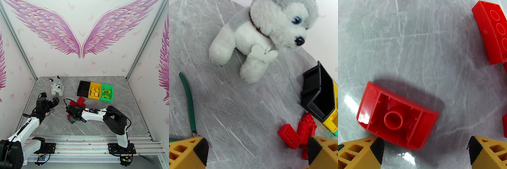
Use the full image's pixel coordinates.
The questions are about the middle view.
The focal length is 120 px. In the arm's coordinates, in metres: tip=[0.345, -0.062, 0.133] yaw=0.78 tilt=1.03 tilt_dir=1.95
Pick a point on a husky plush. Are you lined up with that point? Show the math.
Husky plush: at (267, 33)
Going straight down, the gripper lands at: (220, 139)
Error right in the picture ≈ 0.014 m
Error up in the picture ≈ 0.145 m
Picture right, in the arm's axes = (cos(yaw), sin(yaw)) = (cos(0.78), sin(0.78)) = (0.711, 0.703)
Picture up, in the arm's axes = (-sin(yaw), cos(yaw)) = (-0.703, 0.711)
Move = error right × picture right + error up × picture up = 0.014 × (0.711, 0.703) + 0.145 × (-0.703, 0.711) = (-0.092, 0.113) m
New position = tip + move = (0.345, -0.062) + (-0.092, 0.113) = (0.253, 0.051) m
Length of the move = √((-0.092)² + 0.113²) = 0.146 m
Lined up (within 0.02 m)? 0.146 ≥ 0.02, so no
